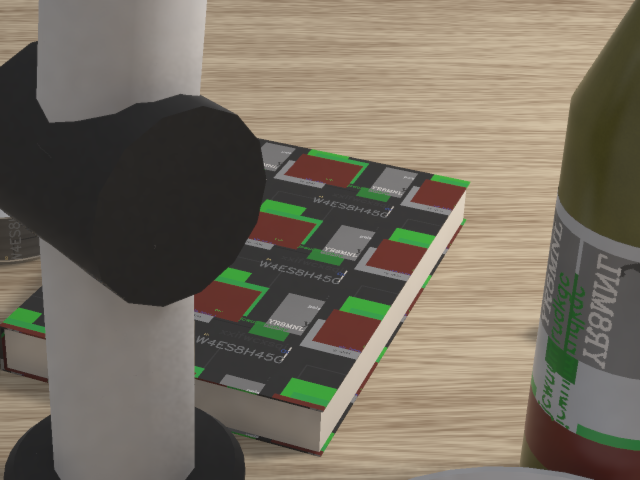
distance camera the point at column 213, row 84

97.3 cm.

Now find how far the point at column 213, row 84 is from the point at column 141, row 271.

51.4 cm.

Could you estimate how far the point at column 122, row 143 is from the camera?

44.9 cm.

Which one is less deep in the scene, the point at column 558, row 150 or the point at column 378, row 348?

The point at column 378, row 348.

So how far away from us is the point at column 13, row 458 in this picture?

56.1 cm.

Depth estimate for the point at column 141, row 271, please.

47.3 cm.

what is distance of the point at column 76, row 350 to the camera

50.8 cm.

